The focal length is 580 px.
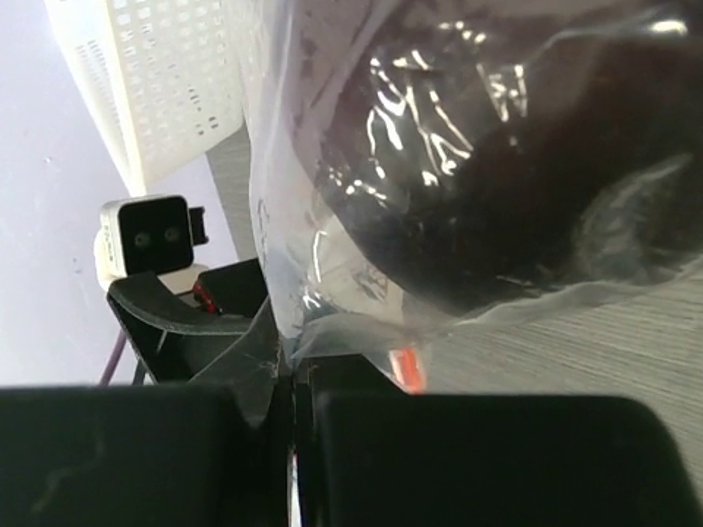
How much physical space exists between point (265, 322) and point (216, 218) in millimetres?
596

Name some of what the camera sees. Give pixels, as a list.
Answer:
- dark purple fruit [542, 101]
- white mesh basket [161, 13]

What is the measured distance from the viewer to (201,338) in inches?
8.92

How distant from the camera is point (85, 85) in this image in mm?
532

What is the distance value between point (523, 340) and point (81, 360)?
561mm

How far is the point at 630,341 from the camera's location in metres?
0.206

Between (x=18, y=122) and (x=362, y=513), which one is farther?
(x=18, y=122)

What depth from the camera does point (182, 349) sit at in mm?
236

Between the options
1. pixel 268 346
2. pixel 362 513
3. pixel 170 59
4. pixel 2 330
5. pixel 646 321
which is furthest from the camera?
pixel 2 330

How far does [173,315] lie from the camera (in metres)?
0.229

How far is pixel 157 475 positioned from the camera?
32 mm

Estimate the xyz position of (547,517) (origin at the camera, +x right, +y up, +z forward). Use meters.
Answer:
(0.010, -0.013, 0.032)

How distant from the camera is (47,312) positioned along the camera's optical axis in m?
0.627

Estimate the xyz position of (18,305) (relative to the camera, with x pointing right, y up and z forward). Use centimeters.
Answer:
(-37.0, -4.7, 61.1)

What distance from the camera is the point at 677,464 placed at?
34 mm

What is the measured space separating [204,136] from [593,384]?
0.318m

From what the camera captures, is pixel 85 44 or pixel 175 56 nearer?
pixel 175 56

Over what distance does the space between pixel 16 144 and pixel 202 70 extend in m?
0.318
